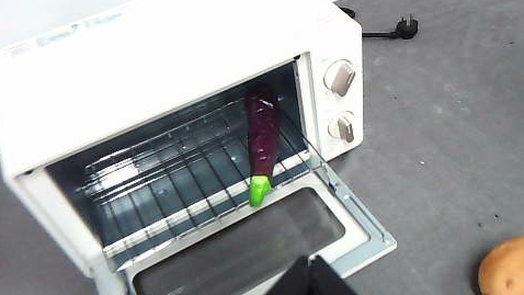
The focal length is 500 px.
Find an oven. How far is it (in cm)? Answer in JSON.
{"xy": [170, 61], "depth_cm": 49.4}
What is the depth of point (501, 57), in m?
0.769
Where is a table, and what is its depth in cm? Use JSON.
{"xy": [477, 127], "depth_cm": 67.8}
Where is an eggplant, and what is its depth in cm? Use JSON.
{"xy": [261, 142], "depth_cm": 53.9}
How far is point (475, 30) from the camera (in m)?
0.819
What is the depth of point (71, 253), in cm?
50.9
